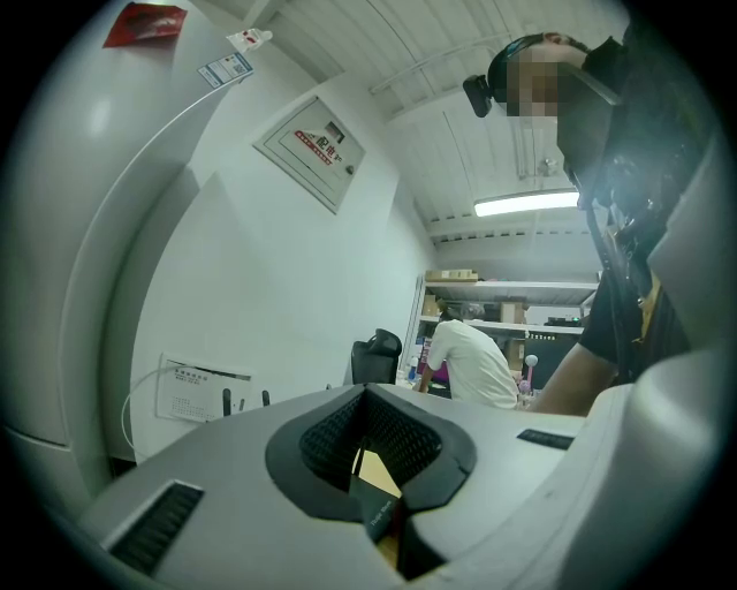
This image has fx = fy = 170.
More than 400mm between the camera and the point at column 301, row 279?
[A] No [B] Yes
B
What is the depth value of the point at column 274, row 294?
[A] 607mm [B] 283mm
A
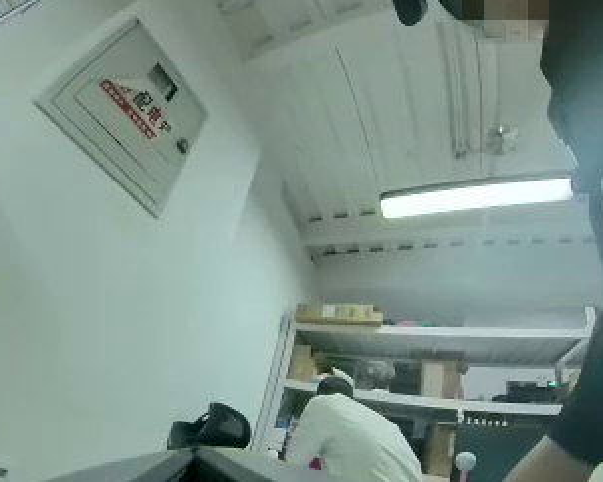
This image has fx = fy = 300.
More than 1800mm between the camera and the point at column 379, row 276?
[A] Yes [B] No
A
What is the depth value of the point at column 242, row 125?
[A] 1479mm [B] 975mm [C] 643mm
A
